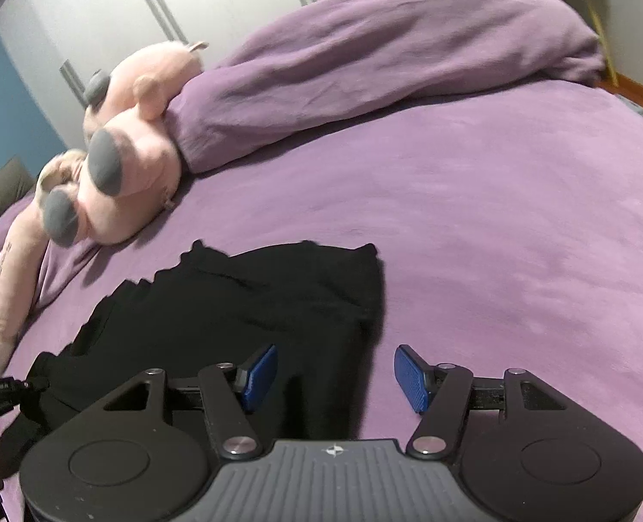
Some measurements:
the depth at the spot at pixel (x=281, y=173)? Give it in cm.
37.9
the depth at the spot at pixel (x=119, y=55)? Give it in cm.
144.6
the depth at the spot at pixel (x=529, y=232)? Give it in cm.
17.2
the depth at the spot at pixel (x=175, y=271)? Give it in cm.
31.0
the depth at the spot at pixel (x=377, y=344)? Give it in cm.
17.1
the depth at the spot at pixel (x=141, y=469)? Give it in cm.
4.3
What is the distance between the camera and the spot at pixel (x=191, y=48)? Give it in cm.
52.7
